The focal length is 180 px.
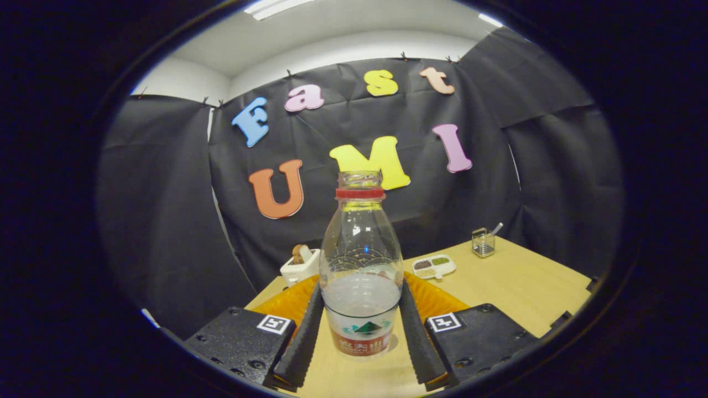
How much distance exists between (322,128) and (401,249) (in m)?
0.806

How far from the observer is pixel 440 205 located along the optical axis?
847 millimetres

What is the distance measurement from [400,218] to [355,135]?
519mm

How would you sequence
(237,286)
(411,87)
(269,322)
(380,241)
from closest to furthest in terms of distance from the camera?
(269,322) → (380,241) → (237,286) → (411,87)

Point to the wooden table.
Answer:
(520, 287)

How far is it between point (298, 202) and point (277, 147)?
0.365 m

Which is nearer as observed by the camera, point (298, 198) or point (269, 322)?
point (269, 322)

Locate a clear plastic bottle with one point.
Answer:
[360,260]

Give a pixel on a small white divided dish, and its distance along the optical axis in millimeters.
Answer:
(434, 266), 621 millimeters

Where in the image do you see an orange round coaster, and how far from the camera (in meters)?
(437, 298), 0.093 meters

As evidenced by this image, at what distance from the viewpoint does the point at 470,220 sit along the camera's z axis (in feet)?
2.813

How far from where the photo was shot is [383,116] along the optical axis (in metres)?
0.843

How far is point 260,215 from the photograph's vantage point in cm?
84.7

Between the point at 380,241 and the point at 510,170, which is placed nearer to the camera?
the point at 380,241

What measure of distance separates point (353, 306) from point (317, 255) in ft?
1.976

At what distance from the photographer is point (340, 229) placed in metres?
0.108

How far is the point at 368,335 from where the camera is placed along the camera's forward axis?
0.098 meters

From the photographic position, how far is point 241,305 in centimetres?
71.5

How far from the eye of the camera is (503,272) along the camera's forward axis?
0.430m

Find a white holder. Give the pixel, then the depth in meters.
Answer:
[303, 269], 0.550 meters

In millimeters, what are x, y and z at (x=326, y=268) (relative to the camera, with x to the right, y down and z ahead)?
(-21, 45, 106)

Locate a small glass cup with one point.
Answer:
(483, 243)

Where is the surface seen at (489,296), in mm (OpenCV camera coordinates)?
(369, 295, 349)
